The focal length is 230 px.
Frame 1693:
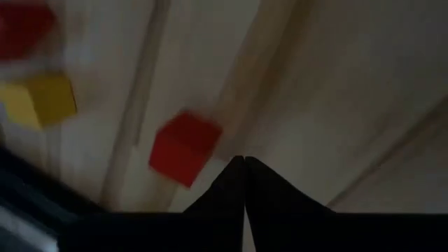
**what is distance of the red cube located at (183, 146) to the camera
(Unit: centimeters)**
12.4 cm

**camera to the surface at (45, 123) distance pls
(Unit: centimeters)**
16.1 cm

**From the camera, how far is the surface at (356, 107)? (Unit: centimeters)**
11.4 cm

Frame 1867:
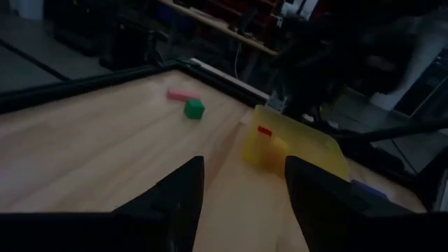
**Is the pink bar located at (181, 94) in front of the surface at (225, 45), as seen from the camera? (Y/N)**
Y

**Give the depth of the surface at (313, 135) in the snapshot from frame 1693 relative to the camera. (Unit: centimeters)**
12.8 cm

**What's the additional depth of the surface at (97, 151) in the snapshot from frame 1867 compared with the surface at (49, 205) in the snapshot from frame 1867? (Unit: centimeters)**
7.9 cm

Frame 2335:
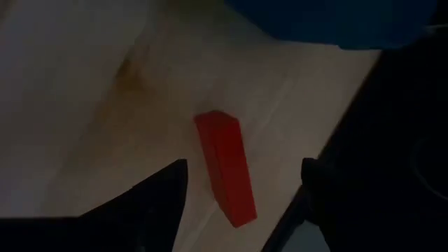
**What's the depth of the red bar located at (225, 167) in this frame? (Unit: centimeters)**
11.8 cm

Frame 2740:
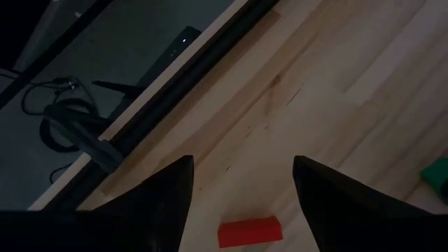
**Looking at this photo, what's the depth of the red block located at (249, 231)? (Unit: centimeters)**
21.5 cm

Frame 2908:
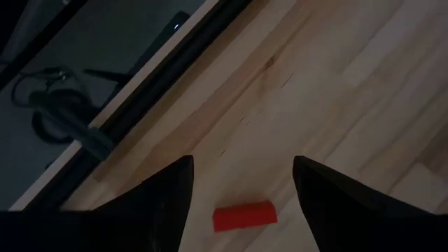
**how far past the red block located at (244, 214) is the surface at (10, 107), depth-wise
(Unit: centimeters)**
93.4 cm

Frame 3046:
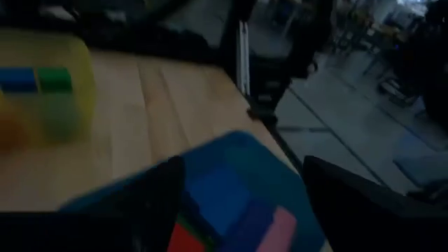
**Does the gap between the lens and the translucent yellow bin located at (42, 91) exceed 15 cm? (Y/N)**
Y

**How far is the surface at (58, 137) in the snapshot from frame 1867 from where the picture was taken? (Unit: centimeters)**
29.6 cm

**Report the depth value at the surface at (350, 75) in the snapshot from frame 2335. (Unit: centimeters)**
16.7 cm

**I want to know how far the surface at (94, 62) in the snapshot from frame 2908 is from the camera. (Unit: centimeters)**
113.3 cm

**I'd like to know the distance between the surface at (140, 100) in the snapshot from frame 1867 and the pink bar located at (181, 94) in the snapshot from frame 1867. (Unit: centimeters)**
9.5 cm

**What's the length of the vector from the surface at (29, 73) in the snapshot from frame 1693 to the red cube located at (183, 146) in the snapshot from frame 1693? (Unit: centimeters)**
16.0 cm

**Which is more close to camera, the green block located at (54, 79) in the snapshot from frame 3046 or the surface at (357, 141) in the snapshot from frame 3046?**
The green block located at (54, 79) in the snapshot from frame 3046

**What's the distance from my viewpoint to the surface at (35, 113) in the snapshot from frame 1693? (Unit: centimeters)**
15.5 cm

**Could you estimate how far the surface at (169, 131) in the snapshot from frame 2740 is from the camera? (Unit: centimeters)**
26.4 cm

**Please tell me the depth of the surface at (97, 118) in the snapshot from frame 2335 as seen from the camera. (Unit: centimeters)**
11.6 cm

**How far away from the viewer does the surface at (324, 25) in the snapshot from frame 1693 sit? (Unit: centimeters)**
10.3 cm

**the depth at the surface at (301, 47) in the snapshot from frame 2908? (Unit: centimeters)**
25.4 cm

